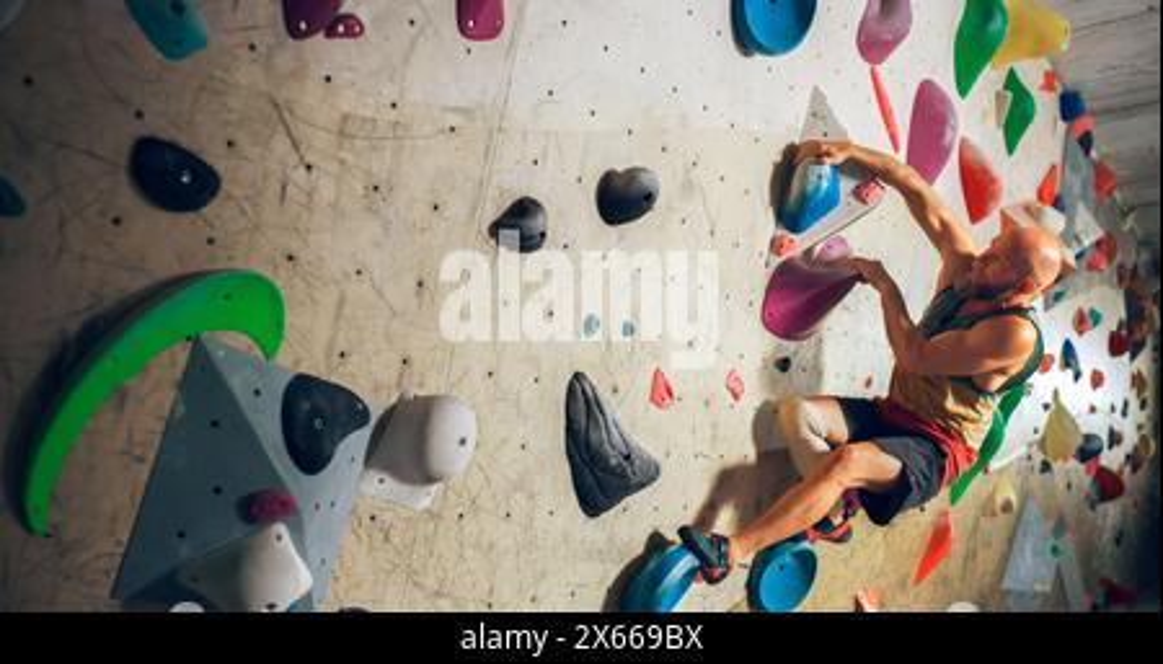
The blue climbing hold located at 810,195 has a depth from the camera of 3.77 m.
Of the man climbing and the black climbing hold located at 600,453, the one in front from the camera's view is the black climbing hold.
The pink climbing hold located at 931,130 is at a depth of 4.37 m.
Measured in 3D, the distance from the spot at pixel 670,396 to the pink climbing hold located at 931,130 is 1.58 m.
